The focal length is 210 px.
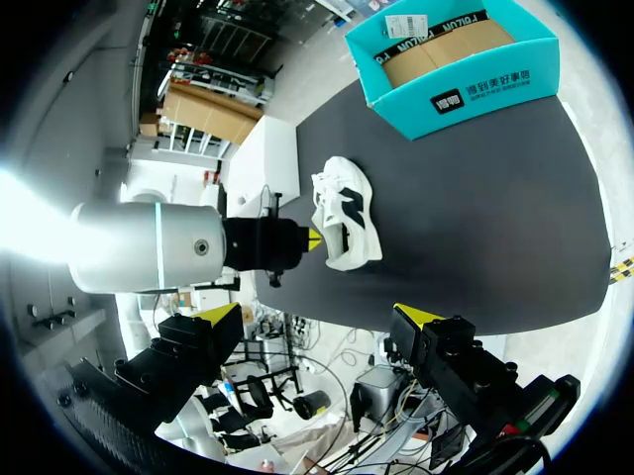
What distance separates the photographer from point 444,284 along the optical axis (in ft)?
1.100

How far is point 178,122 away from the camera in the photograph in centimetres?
280.6

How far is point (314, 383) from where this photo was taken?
66.93 inches

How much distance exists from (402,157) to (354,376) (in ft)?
5.304

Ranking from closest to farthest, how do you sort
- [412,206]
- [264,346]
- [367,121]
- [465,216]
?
1. [465,216]
2. [412,206]
3. [367,121]
4. [264,346]

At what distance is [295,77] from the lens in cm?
243.3

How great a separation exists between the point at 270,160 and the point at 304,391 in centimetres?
227.6

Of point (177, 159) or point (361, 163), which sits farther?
point (177, 159)

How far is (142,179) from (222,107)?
9.388 feet

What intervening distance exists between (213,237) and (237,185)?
2.220 ft

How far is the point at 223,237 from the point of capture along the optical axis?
0.723 ft

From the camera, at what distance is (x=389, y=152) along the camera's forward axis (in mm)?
442

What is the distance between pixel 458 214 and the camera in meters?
0.323

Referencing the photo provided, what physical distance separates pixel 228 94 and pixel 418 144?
12.456ft

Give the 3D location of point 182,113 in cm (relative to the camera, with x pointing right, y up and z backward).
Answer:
(-233.6, 206.4, -261.1)

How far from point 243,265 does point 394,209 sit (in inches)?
12.94

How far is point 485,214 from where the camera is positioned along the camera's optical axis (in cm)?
28.0

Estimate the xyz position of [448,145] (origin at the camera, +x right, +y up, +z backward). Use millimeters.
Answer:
(258, 174, -334)

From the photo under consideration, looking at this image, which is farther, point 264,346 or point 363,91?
point 264,346

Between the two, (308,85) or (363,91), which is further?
(308,85)

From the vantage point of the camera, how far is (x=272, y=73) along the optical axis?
2.991 metres

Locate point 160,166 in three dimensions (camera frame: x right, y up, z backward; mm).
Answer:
(-3881, 1637, -3908)

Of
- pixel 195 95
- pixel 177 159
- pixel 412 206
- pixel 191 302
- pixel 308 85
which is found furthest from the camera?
pixel 177 159
